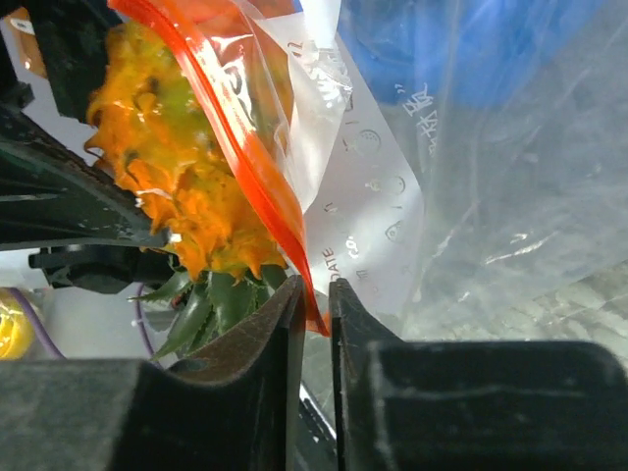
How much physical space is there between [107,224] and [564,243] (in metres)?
0.249

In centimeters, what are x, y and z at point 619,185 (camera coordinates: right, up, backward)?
(17.9, 2.9, -23.8)

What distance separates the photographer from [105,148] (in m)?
0.146

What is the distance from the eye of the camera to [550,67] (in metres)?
0.269

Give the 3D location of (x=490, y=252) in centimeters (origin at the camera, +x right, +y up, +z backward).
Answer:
(12.0, -1.2, -28.3)

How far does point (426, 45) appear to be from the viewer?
32.3 centimetres

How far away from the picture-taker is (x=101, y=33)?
0.604 ft

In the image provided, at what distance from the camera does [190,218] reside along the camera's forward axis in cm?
15.0

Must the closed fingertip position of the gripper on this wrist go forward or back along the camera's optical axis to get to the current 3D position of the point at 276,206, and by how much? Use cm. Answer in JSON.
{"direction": "back", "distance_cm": 3.1}

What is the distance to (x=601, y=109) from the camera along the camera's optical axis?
0.814ft

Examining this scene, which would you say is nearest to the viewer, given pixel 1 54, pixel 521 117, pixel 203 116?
pixel 203 116

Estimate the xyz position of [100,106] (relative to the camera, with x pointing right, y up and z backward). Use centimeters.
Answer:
(-6.8, 4.1, -13.8)

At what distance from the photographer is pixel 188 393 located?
4.5 cm

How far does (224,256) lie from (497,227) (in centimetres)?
20.1

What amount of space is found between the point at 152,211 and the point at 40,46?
10.6 cm

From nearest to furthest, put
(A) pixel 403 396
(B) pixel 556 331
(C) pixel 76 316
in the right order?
(A) pixel 403 396 → (B) pixel 556 331 → (C) pixel 76 316

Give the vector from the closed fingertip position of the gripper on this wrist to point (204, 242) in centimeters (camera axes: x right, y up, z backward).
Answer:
(-4.0, 1.5, -0.4)

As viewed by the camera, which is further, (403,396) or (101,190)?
(101,190)

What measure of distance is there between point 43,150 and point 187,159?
1.83 inches

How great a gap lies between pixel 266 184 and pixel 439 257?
0.715 ft

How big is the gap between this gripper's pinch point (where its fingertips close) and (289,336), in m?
0.041

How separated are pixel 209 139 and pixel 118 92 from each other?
3.3 centimetres

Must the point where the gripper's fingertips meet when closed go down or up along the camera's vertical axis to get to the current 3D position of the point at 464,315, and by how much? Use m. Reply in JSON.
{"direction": "down", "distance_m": 0.037}

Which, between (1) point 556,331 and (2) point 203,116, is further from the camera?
(1) point 556,331

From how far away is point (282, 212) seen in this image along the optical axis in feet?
0.394

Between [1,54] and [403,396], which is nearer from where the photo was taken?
[403,396]

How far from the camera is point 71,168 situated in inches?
5.62
